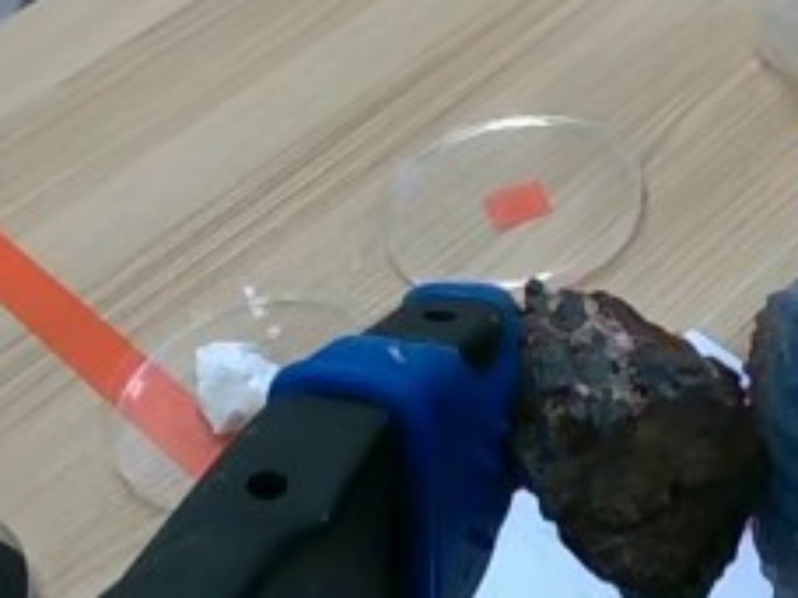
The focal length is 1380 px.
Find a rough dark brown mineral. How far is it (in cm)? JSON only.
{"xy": [635, 438], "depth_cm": 13.1}
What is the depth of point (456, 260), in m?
0.472
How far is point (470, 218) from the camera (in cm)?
48.6
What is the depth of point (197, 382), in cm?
43.6
